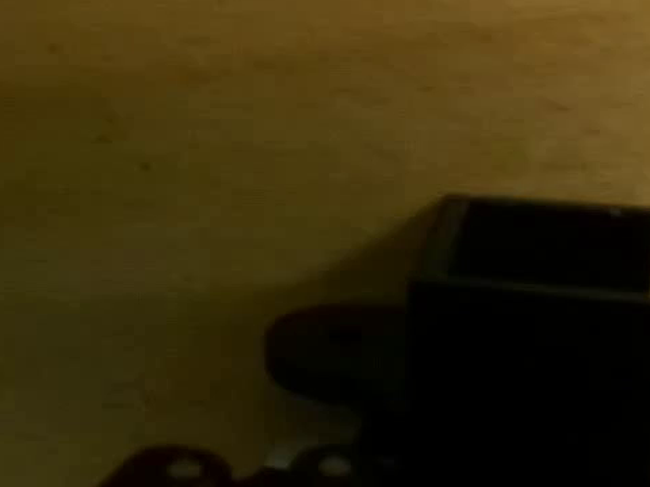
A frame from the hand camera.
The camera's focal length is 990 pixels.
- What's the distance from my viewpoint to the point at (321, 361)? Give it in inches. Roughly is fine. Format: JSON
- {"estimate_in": 6}
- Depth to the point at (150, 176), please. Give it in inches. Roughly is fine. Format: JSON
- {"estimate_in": 6}
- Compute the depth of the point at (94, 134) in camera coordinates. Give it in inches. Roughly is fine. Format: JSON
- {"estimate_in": 6}
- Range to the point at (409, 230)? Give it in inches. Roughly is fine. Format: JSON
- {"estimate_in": 6}
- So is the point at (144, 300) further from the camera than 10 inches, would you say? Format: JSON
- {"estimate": false}
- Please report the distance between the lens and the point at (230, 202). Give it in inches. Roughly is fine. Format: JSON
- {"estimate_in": 6}
